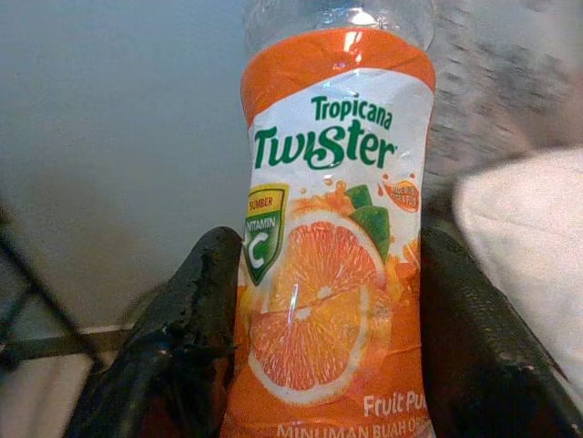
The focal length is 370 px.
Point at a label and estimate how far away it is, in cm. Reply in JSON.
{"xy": [333, 265], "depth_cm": 7.3}
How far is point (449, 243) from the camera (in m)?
0.09
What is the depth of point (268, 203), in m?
0.08
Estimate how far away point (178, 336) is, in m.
0.06
